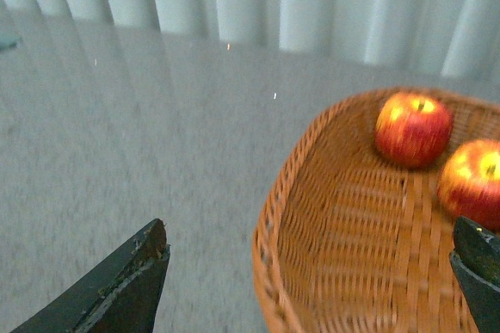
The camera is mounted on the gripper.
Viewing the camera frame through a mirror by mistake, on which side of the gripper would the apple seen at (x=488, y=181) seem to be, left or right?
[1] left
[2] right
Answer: 1
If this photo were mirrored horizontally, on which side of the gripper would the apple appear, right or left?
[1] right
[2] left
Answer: 2
